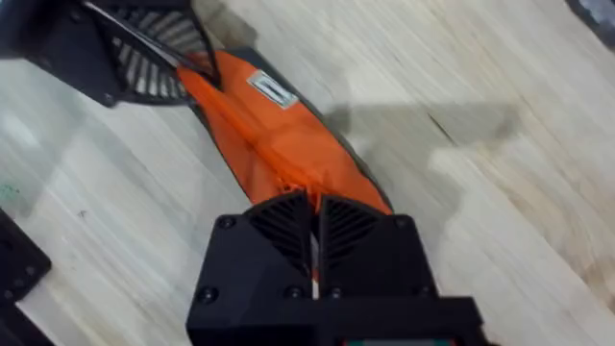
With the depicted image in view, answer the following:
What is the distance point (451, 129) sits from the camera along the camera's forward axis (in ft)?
1.008

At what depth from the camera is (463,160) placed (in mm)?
310

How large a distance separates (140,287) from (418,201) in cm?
29.1

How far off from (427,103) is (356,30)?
0.291ft

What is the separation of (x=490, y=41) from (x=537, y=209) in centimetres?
15.1

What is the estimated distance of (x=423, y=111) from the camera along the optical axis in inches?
12.11

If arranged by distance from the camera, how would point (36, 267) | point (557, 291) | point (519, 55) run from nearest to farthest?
point (519, 55)
point (557, 291)
point (36, 267)

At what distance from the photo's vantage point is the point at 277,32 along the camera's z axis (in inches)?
12.28

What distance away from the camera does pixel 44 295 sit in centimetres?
37.4

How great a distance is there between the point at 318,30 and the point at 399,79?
83 mm

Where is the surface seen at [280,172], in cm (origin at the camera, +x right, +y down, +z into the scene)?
(-2.0, 0.3, 22.0)

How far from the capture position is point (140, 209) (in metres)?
0.348

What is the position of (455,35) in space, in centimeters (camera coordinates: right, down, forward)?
(12.1, -11.3, 29.7)

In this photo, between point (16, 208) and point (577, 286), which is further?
point (16, 208)

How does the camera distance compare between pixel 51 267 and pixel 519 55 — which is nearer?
pixel 519 55

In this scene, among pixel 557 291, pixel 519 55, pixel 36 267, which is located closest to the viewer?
pixel 519 55

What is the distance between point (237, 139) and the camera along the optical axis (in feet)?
0.760

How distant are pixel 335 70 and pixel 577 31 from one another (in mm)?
199

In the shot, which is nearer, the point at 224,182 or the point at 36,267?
the point at 224,182

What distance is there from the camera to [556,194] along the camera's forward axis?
0.305 m

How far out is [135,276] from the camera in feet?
1.179

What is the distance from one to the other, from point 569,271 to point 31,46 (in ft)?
1.403

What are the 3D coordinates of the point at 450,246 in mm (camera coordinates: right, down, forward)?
(126, 72, 321)
